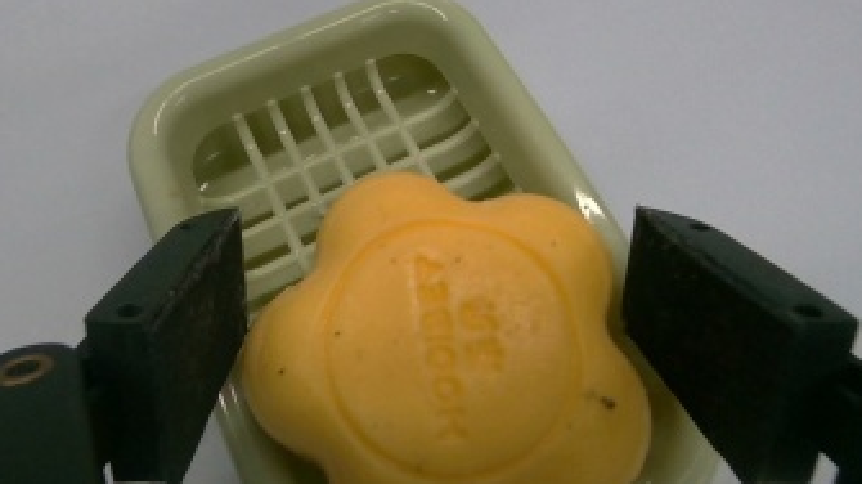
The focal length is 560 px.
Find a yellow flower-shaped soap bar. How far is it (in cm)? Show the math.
Location: (441, 379)
Endpoints: (245, 347), (613, 347)
Span in the image = 613 - 245 = 368 px
True span ~ 5.8 cm
Distance = focal length * true span / span in the image = 560 * 5.8 / 368 = 8.8 cm
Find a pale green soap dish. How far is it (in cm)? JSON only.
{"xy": [382, 88], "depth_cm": 14.1}
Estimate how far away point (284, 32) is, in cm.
12.9
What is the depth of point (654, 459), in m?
0.10
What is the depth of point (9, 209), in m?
0.15
